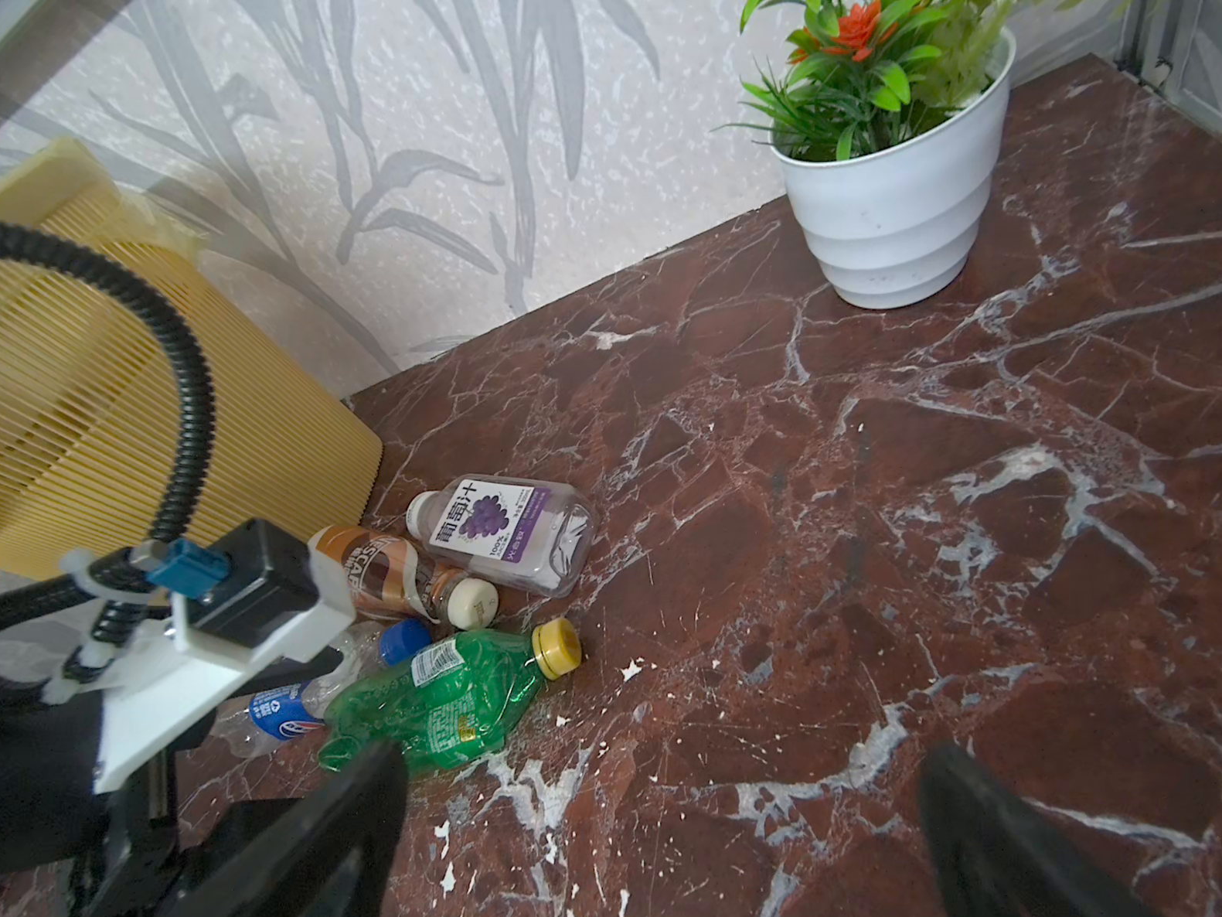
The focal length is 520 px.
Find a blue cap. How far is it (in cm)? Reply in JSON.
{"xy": [407, 635], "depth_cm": 36.1}
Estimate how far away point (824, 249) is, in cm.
34.3
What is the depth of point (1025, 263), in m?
0.336
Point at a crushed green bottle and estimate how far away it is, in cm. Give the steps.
Pixel: (449, 703)
Edges: (319, 762), (579, 646)
Apparent size = √((579 - 319)² + (762 - 646)²) = 285 px
Real size ≈ 16.5 cm
Distance from the camera = focal length · real size / apparent size = 520 · 16.5 / 285 = 30.1 cm
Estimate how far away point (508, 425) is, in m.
0.490
